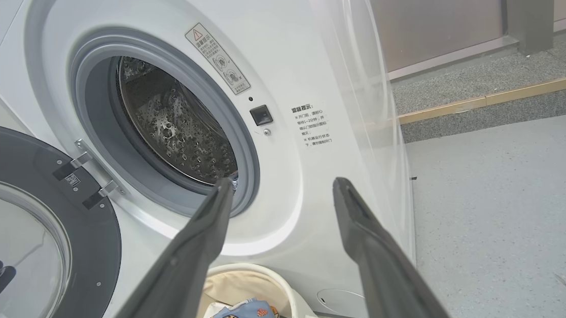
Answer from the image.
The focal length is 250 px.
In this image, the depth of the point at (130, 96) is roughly 503 mm.
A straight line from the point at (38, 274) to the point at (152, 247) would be 234 mm long.
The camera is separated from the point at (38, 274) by 408 mm.
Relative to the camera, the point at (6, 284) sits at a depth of 373 mm.
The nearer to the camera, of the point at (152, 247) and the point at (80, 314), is the point at (80, 314).
